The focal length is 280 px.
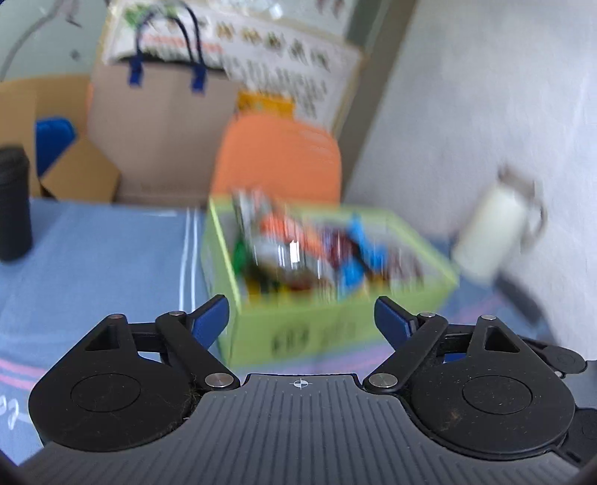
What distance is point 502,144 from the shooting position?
585mm

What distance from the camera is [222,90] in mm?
664

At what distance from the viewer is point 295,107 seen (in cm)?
97.8

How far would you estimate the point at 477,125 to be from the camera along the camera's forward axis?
2.151 feet

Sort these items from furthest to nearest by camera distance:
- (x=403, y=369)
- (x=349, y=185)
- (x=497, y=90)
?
(x=349, y=185)
(x=497, y=90)
(x=403, y=369)

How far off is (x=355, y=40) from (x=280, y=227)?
3.247 feet

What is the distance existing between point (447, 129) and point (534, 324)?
2.055 ft

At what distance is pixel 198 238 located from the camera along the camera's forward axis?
373mm

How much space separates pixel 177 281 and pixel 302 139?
54.1 cm

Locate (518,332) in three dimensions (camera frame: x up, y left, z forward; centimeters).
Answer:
(-19.7, -42.4, 40.4)

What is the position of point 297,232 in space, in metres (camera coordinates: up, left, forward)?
(0.000, 0.007, 0.248)

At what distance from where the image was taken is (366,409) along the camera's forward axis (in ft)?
0.165

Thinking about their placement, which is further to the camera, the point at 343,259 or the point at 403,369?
the point at 343,259

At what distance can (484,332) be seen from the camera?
7.7 centimetres

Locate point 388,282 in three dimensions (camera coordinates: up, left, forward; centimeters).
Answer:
(-5.5, -9.2, 29.5)

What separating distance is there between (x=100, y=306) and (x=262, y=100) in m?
0.871

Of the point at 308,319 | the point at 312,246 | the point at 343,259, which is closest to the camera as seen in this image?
the point at 308,319

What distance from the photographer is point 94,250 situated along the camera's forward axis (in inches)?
10.81

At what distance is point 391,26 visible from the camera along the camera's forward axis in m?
0.863

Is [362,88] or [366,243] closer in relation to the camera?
[366,243]

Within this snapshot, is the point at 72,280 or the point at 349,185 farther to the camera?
the point at 349,185

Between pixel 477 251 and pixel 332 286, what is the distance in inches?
17.51

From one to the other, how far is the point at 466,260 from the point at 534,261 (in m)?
0.195
